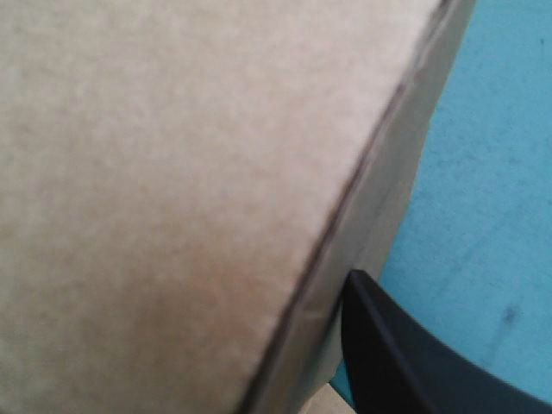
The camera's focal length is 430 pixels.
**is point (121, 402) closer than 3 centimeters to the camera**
no

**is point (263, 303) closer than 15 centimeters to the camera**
yes

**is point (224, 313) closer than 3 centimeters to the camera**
no

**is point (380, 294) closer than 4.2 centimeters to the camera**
no

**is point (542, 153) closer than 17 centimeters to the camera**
no

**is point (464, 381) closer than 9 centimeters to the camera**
yes

